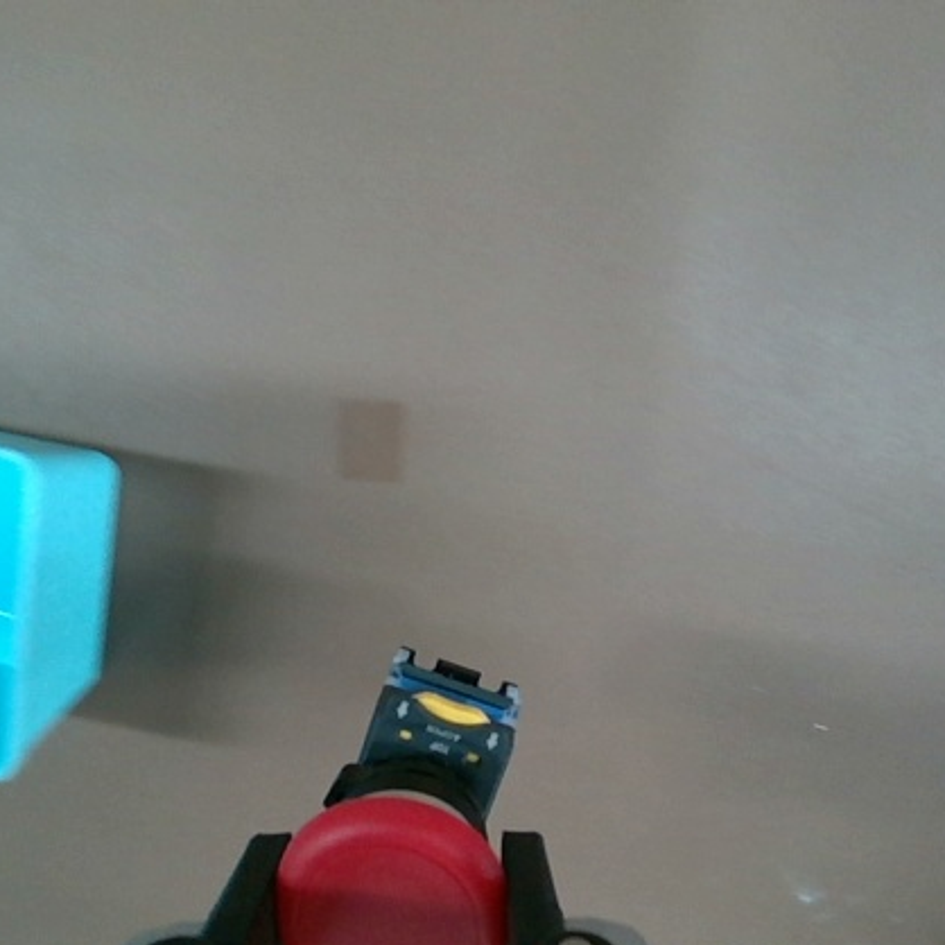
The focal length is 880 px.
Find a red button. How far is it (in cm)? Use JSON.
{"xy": [387, 891], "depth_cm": 13.6}
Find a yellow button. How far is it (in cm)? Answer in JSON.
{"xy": [448, 711], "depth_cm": 17.2}
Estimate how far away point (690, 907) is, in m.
0.346
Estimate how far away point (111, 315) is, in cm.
31.9
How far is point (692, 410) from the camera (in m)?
0.310
